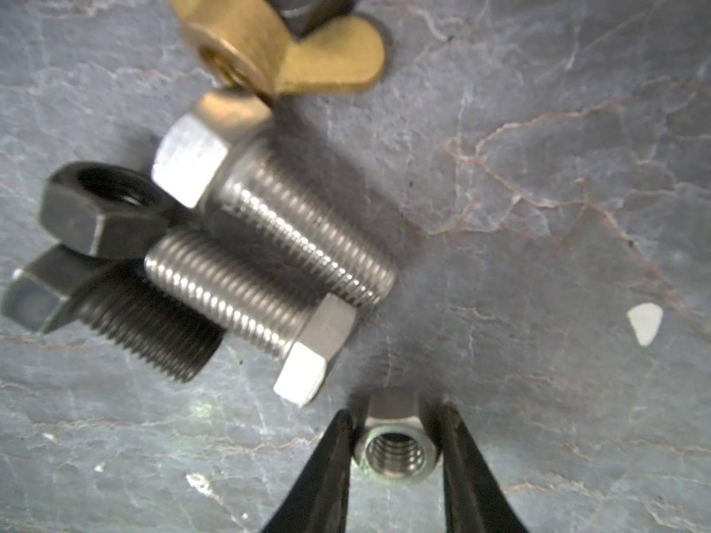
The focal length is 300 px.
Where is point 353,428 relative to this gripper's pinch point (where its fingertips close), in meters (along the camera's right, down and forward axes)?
(-0.016, 0.000, 0.004)

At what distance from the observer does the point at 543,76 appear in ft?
0.198

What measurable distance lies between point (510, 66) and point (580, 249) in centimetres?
4.4

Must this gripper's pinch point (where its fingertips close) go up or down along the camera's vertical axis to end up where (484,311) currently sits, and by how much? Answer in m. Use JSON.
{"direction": "up", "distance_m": 0.037}

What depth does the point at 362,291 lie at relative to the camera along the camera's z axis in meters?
0.070

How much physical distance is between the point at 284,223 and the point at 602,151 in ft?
0.240

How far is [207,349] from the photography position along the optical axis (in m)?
0.089

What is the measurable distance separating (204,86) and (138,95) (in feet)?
0.056

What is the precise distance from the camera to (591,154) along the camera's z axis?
0.207ft

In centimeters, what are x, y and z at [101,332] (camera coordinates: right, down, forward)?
(-6.0, 1.5, 8.0)

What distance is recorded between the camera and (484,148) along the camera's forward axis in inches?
2.64

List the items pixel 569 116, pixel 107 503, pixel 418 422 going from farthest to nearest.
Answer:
pixel 107 503
pixel 418 422
pixel 569 116

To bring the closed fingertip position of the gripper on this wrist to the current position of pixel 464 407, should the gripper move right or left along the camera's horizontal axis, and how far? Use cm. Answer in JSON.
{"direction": "right", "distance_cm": 1.8}

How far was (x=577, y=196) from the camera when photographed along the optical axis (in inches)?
2.62

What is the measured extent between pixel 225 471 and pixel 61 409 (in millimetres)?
61

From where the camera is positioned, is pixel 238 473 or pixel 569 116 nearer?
pixel 569 116

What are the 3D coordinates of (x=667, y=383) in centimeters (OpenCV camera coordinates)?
(9.0, 3.2, 7.7)

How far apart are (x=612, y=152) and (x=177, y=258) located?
10.3 centimetres

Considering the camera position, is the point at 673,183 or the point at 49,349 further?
the point at 49,349

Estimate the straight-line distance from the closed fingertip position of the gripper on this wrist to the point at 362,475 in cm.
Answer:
2.7

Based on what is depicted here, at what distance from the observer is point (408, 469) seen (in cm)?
9.1

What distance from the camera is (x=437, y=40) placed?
0.062 m

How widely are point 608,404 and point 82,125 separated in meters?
0.161

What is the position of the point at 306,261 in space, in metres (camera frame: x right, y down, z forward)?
(-0.010, -0.001, 0.068)

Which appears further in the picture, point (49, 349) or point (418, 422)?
point (49, 349)

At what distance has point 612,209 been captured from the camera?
66 mm

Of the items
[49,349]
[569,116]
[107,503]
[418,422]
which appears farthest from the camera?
[107,503]
